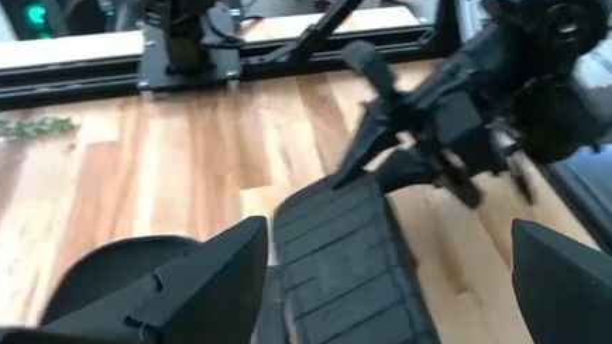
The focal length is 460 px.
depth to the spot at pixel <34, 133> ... 56.7 centimetres.
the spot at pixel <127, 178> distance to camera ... 50.6 centimetres.
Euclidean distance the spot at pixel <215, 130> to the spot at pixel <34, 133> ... 20.9 centimetres.
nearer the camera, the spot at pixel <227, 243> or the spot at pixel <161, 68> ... The spot at pixel <227, 243>.
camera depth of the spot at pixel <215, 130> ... 55.8 centimetres.
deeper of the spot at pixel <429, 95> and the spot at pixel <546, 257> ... The spot at pixel <429, 95>.
